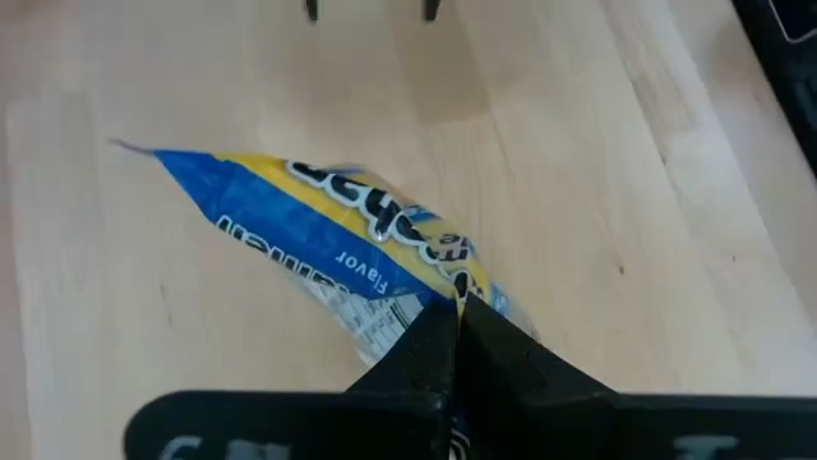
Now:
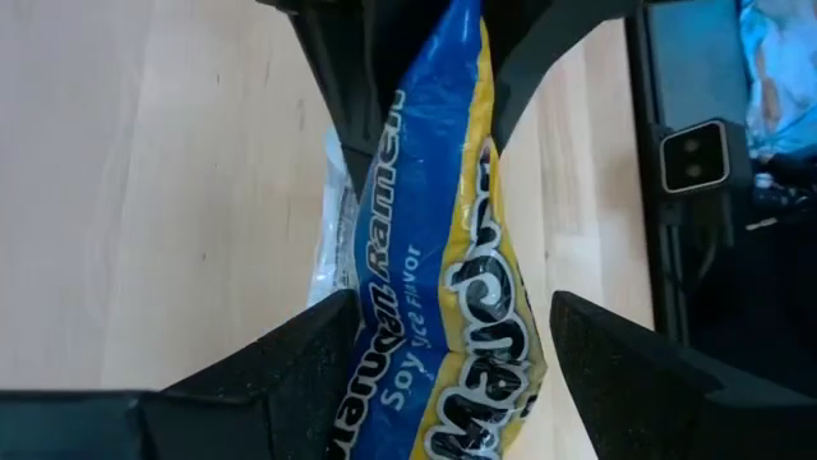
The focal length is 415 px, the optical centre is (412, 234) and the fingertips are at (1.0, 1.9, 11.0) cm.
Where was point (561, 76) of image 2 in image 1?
out of view
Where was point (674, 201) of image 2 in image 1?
[802, 50]
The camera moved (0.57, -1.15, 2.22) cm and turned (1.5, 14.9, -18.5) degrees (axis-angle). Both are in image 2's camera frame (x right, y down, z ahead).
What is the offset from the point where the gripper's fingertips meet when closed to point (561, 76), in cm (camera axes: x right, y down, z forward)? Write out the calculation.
Match in image 1: out of view, so can't triangulate
Depth ≈ 30.4 cm
Right of the camera ≈ 11.0 cm
Down from the camera ≈ -11.7 cm
Offset = (right, down, depth) - fingertips = (11.0, -11.7, 30.4) - (1.0, 1.9, 11.0) = (10.0, -13.6, 19.4) cm
Would closing now pinch that exact spot? no
